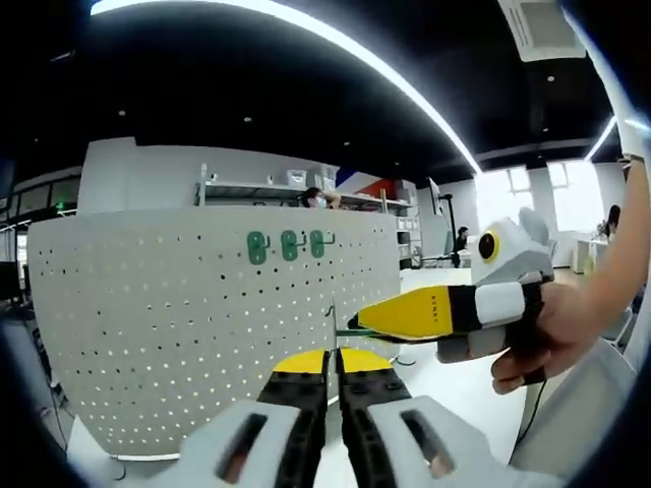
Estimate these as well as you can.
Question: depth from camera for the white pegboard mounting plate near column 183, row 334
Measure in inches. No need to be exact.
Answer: 8in

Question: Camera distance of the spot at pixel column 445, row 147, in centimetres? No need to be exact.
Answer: 356cm

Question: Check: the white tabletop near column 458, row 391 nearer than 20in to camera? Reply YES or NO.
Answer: YES

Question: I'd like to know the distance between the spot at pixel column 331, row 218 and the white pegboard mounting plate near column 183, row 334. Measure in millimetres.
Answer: 291mm

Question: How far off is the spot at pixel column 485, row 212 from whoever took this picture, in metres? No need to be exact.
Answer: 4.41m

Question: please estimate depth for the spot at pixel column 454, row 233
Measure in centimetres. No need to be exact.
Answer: 201cm

